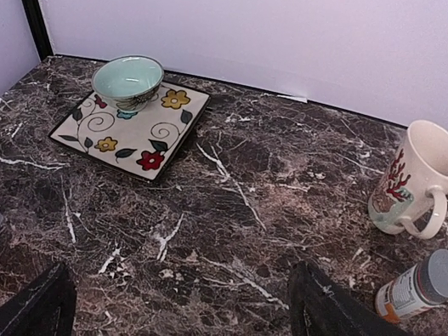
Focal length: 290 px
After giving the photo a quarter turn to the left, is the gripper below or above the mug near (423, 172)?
below
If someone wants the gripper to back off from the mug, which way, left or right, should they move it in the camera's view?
left
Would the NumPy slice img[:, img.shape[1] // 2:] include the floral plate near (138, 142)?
no
